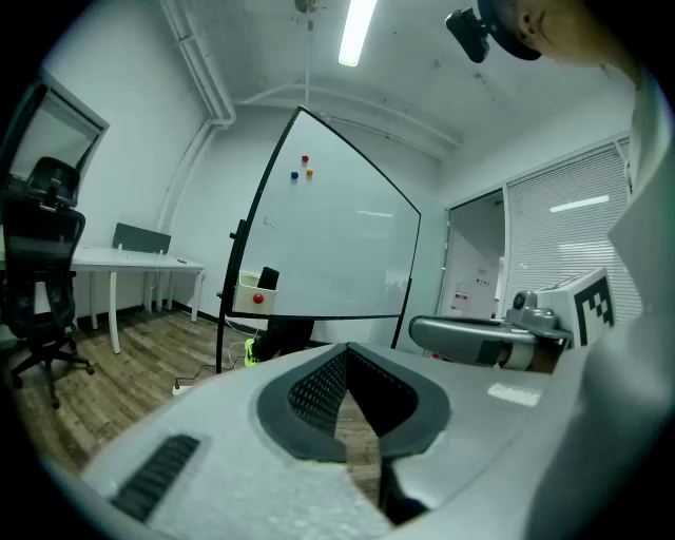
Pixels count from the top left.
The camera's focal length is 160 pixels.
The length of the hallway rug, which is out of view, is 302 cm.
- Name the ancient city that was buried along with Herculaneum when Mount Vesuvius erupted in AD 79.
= Pompeii was buried along with Herculaneum in that eruption.
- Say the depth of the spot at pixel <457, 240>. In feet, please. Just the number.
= 6.8
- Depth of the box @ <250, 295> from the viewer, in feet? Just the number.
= 1.4
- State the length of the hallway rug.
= 302 cm
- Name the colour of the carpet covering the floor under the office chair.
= It's not carpet; the floor is wood-look planks.
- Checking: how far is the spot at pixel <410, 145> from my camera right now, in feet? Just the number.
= 6.7
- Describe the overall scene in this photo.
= A fisheye view shows an office-like room with white walls, a wood-look floor and a freestanding whiteboard in the middle. A desk and a black office chair are on the left, and a doorway and a window with blinds are on the right. Part of a gripper fills the foreground, and part of a person's face is visible at the top right.
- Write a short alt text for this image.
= A wide-angle view over a gripper toward a whiteboard in a white-walled office.
